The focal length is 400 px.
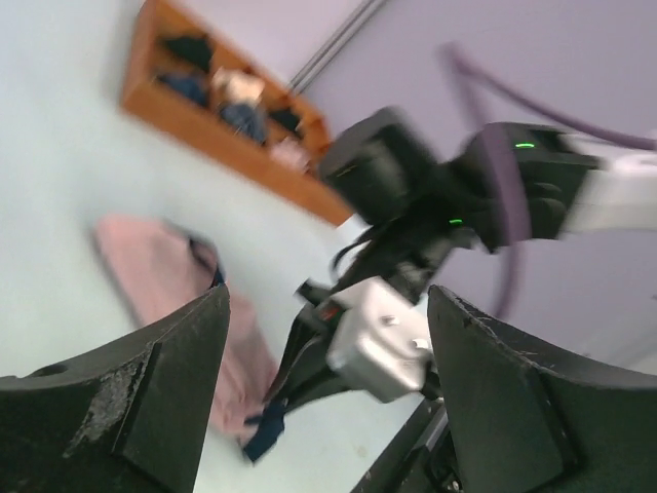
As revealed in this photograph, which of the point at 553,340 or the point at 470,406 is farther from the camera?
the point at 553,340

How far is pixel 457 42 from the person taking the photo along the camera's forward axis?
0.78 m

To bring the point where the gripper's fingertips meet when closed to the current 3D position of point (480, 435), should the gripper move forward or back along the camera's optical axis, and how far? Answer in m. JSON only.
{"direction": "back", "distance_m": 0.051}

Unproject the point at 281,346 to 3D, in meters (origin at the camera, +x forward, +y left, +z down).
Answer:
(0.399, 0.050, 0.096)

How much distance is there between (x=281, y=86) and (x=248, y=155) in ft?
0.90

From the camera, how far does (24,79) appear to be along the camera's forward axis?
353mm

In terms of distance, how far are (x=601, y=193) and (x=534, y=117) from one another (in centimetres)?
53.9

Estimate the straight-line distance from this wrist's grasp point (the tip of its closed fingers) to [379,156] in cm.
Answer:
13.5

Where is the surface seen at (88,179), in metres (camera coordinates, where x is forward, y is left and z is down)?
(0.341, 0.209, -0.061)

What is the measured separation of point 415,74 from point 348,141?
64.3 centimetres

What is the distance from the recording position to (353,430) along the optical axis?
0.41m

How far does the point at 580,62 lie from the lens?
67.8 centimetres

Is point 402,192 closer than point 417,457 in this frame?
Yes

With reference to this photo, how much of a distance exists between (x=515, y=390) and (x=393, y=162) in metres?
0.20

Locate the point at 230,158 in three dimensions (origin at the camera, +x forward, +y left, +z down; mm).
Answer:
(495, 126, -113)

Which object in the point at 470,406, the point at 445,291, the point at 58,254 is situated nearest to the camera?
the point at 470,406

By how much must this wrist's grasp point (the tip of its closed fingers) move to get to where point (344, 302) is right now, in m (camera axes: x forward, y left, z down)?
(0.081, -0.009, 0.012)

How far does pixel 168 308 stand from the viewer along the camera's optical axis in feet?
1.07

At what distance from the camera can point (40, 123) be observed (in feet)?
1.11

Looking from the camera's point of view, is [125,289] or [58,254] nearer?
[58,254]

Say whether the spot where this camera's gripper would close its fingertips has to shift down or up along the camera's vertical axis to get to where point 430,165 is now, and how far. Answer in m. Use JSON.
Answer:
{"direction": "up", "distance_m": 0.073}

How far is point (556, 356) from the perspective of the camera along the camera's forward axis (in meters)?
0.08

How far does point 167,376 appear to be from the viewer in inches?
3.71

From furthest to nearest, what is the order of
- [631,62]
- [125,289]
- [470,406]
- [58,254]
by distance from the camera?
[631,62], [125,289], [58,254], [470,406]

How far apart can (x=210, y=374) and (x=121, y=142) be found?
35.3cm

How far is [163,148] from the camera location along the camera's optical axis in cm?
44.3

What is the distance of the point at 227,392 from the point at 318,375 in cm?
8.3
